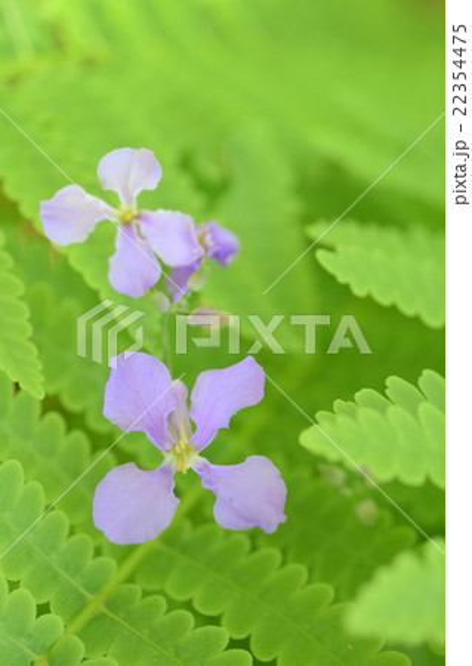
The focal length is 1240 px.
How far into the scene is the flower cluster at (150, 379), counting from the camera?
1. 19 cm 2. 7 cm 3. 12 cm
1.

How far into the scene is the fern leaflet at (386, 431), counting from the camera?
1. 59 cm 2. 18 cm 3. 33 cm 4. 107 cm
2.

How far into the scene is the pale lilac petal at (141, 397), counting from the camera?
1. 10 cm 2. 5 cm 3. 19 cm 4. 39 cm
3.

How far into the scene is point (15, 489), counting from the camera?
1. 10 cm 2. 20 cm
2.

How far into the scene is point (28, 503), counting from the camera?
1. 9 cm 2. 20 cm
2.

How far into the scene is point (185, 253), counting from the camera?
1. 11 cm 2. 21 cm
2.

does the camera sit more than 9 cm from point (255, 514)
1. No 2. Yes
2.

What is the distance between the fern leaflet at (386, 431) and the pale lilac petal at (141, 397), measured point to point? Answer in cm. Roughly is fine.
4 cm.

